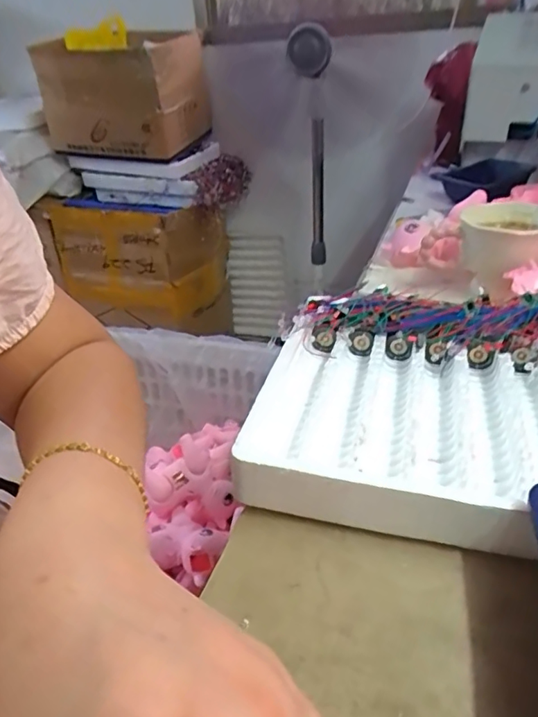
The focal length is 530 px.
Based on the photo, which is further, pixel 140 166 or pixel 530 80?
pixel 140 166

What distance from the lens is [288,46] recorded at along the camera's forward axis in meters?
1.19

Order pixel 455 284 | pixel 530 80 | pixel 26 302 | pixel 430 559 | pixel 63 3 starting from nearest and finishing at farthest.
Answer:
1. pixel 26 302
2. pixel 430 559
3. pixel 455 284
4. pixel 530 80
5. pixel 63 3

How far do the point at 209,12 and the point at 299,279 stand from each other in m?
0.76

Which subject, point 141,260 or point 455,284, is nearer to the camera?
point 455,284

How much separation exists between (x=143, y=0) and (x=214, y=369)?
2.937 feet

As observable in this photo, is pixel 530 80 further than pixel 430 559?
Yes

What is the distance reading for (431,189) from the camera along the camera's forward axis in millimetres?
1029

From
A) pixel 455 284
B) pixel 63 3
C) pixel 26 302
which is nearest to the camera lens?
pixel 26 302

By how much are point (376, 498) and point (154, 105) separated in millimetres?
1237

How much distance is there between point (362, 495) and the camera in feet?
0.97

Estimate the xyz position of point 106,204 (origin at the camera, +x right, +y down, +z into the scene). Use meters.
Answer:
(-0.446, -0.422, 1.454)

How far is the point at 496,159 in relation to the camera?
980 mm

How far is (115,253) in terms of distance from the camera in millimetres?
1447

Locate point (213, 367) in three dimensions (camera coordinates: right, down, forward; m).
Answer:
(-0.123, 0.021, 1.181)

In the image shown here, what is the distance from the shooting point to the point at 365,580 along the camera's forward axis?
0.961 feet

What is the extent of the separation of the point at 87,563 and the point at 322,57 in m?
1.23

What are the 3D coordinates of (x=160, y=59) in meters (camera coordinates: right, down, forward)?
(-0.258, -0.710, 1.260)

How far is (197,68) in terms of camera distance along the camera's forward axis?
1.44 m

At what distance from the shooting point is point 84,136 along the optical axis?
1.38 m

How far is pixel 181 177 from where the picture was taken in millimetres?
1416

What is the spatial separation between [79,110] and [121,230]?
0.31 m

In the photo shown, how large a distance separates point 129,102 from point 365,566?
129.6cm
